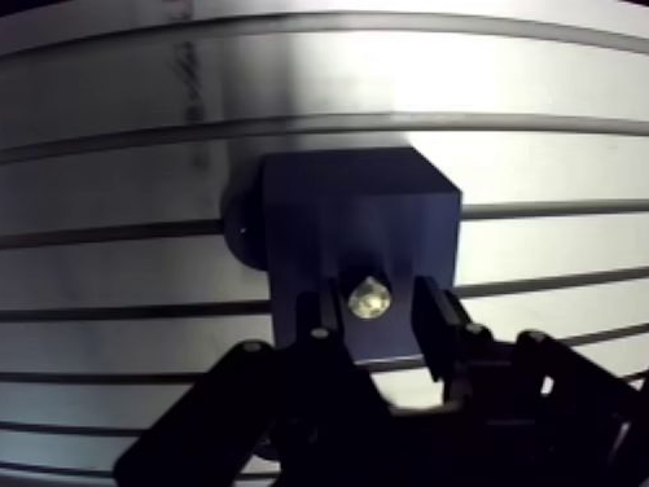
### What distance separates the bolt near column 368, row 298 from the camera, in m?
Approximately 0.183 m.

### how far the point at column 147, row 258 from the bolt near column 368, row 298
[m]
Approximately 0.132 m.

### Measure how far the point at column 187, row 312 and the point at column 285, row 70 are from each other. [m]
Approximately 0.145 m.

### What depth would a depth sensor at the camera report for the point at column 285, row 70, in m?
Approximately 0.222 m.

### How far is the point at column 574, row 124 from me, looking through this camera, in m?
Approximately 0.253 m.

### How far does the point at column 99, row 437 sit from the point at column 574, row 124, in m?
Approximately 0.370 m.

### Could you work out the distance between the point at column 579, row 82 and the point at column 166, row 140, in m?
Approximately 0.221 m.

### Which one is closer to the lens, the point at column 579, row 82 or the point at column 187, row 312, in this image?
The point at column 579, row 82.

